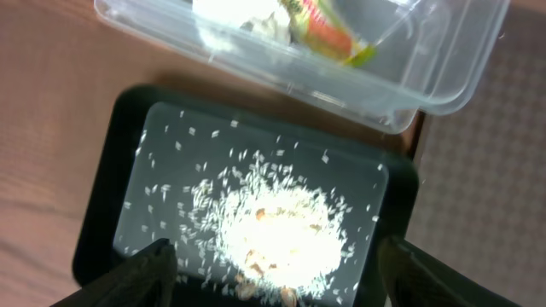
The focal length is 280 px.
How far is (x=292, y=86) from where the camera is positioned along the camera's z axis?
0.27m

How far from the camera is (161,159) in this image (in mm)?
271

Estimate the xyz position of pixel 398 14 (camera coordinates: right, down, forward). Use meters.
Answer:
(0.123, -0.138, 0.272)

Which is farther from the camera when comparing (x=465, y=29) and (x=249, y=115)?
(x=249, y=115)

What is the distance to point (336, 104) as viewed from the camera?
0.891 ft

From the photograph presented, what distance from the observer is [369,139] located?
0.907 feet

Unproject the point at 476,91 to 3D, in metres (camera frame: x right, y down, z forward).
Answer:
(0.203, -0.063, 0.276)

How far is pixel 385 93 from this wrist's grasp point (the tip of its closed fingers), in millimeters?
131

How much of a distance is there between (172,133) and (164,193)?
0.194 ft

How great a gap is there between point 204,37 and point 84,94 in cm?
13.5

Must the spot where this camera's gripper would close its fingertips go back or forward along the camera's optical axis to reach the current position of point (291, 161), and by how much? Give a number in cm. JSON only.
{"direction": "forward", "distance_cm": 17.8}

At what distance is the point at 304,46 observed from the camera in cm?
25.9

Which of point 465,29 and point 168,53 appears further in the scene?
point 168,53

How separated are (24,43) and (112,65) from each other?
0.293 ft

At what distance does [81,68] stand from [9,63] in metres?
0.07

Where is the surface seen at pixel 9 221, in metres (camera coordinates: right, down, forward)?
(-0.263, 0.067, 0.272)

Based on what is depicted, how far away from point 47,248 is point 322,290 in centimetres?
27.8

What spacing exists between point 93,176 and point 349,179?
25.4 cm

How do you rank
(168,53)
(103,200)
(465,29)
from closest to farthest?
(465,29) < (103,200) < (168,53)

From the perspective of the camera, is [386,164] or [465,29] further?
[386,164]

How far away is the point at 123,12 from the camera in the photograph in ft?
0.88

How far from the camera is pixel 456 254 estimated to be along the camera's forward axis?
27.6 cm

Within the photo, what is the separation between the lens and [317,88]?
0.27 m

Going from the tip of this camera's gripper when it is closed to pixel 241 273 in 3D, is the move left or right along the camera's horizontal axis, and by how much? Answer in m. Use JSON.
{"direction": "left", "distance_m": 0.032}

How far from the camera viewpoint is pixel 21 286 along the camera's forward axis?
273 mm

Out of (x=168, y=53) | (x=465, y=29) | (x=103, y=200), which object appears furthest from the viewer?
(x=168, y=53)

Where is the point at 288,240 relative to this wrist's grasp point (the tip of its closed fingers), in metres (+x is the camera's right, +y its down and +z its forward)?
(0.015, 0.051, 0.177)
